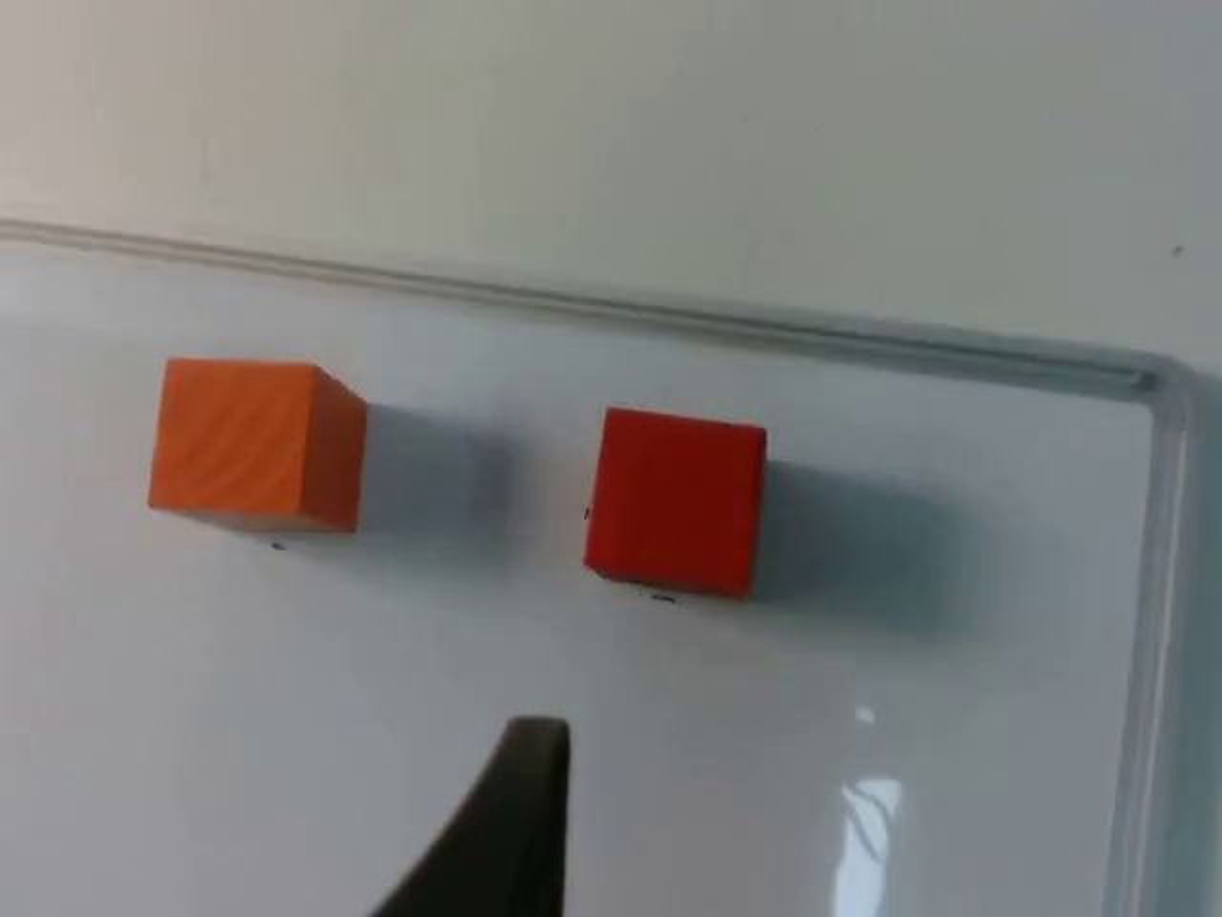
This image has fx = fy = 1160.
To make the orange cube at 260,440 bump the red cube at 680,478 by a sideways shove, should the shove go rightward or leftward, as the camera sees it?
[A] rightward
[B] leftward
[A] rightward
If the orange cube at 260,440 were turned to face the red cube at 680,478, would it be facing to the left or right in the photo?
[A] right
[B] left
[A] right
